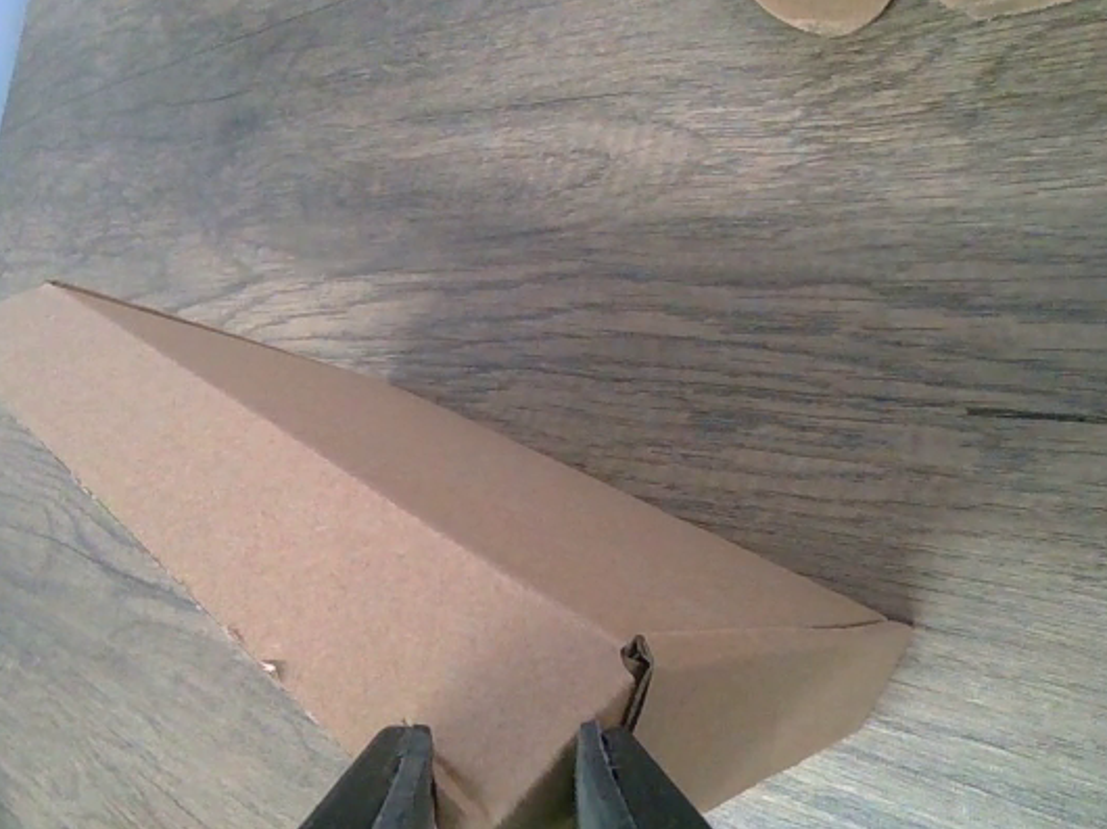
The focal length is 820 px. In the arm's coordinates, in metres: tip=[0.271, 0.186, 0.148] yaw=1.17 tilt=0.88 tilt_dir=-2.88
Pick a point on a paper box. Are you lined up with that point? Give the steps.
Paper box: pixel (422, 571)
Where the gripper would land if it went straight down: (504, 776)
Offset right in the image ≈ -0.016 m
Offset up in the image ≈ 0.026 m
Image right, in the arm's axes = (cos(yaw), sin(yaw)) = (cos(1.17), sin(1.17)) = (0.390, 0.921)
Image up, in the arm's axes = (-sin(yaw), cos(yaw)) = (-0.921, 0.390)
Move = offset right · image right + offset up · image up = -0.016 · (0.390, 0.921) + 0.026 · (-0.921, 0.390) = (-0.030, -0.005) m
New position = tip + move = (0.271, 0.186) + (-0.030, -0.005) = (0.241, 0.181) m
Distance to move = √((-0.030)² + (-0.005)²) = 0.030 m
Lined up (within 0.02 m)? 0.030 ≥ 0.02, so no
